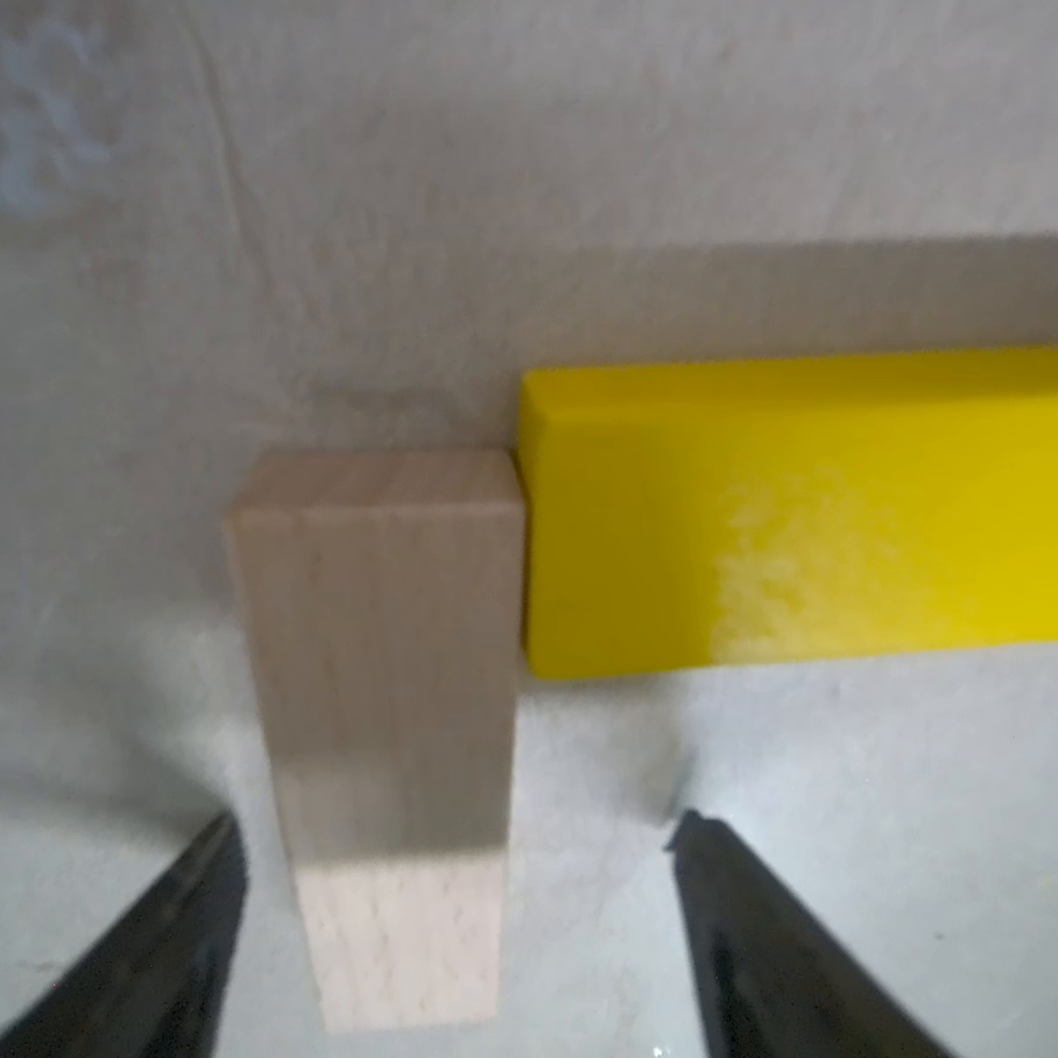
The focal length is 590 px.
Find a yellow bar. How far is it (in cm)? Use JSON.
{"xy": [903, 501], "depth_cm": 5.9}
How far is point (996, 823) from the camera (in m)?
0.104
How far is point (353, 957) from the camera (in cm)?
8.4
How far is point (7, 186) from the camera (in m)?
0.052
